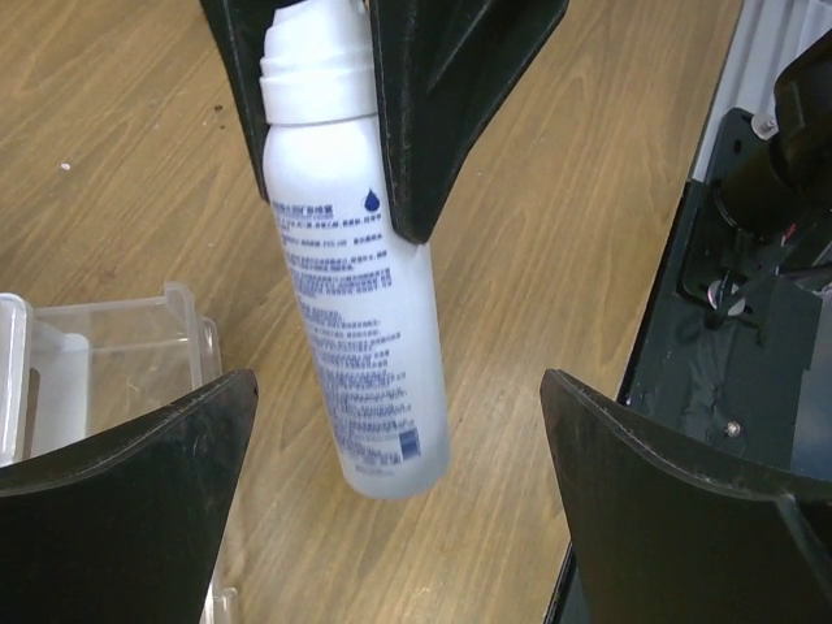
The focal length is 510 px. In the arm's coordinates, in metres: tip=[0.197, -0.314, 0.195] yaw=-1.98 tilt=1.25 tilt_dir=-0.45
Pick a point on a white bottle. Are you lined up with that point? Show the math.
White bottle: at (362, 282)
Spot straight below the gripper: (395, 388)
Error right in the picture ≈ -0.013 m
Error up in the picture ≈ 0.022 m
Picture right, in the arm's axes = (cos(yaw), sin(yaw)) = (cos(-1.98), sin(-1.98)) = (-0.398, -0.917)
Picture up, in the arm's axes = (-sin(yaw), cos(yaw)) = (0.917, -0.398)
Move = error right × picture right + error up × picture up = -0.013 × (-0.398, -0.917) + 0.022 × (0.917, -0.398) = (0.025, 0.003) m
Goal = tip + move = (0.197, -0.314) + (0.025, 0.003) = (0.222, -0.311) m
Distance to move = √(0.025² + 0.003²) = 0.025 m
Lined up (within 0.02 m)? 0.025 ≥ 0.02, so no
